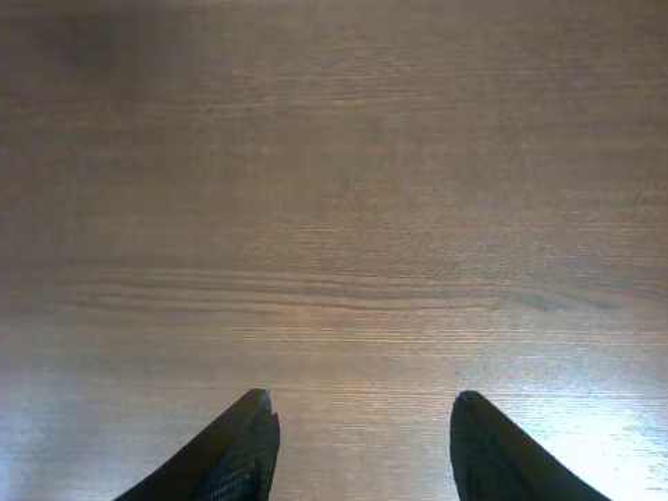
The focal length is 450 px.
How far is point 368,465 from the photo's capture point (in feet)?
1.27

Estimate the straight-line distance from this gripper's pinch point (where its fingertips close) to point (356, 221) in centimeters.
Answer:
30.3

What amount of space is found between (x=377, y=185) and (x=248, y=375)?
20.0 centimetres

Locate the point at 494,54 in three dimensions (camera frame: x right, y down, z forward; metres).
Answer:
(0.140, -0.170, 0.382)

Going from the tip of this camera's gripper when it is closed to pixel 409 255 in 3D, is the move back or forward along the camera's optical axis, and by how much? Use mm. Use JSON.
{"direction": "forward", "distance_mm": 291}

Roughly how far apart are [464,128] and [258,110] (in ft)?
0.60

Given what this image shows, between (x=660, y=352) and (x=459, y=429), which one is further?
(x=660, y=352)

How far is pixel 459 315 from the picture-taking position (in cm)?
38.0

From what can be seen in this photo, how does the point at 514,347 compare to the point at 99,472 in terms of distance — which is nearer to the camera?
the point at 514,347

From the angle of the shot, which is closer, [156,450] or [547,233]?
[547,233]

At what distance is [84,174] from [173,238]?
4.05 inches

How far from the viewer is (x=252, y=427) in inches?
3.30

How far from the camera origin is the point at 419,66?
389 mm

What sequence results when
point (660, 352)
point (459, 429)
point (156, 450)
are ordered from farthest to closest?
point (156, 450) → point (660, 352) → point (459, 429)

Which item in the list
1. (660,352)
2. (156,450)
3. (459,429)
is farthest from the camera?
(156,450)

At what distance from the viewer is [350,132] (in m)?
0.40

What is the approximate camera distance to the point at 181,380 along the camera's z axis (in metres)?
0.41

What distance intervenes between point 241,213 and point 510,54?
0.893ft

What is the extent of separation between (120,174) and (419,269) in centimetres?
28.1

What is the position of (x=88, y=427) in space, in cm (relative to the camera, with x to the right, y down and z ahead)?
(-22.0, 16.0, 41.8)

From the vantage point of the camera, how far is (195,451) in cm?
6.7

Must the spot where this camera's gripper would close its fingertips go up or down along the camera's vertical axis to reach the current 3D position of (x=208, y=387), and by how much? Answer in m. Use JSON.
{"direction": "down", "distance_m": 0.086}

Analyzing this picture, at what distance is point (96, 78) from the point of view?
1.390ft

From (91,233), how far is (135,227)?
1.66 inches

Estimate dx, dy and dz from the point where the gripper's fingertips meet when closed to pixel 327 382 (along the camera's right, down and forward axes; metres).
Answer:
(-0.011, 0.079, 0.298)

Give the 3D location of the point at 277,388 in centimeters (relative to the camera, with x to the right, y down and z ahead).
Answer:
(-4.8, 12.1, 39.8)

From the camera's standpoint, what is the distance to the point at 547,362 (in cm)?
37.1
